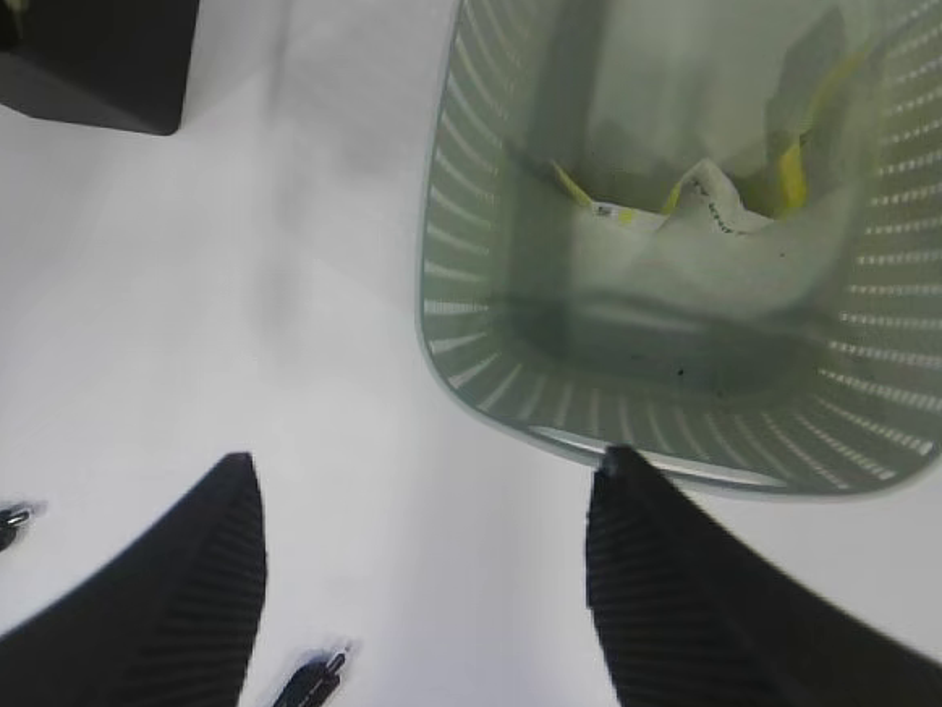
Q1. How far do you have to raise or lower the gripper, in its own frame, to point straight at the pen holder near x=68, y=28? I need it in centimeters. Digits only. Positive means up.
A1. 4.8

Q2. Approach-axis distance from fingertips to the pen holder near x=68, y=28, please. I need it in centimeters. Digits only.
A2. 17.9

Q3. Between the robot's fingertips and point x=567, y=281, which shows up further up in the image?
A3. point x=567, y=281

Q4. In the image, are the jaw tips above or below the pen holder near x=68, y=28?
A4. below

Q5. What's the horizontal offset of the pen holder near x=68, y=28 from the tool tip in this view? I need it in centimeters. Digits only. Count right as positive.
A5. -11.1

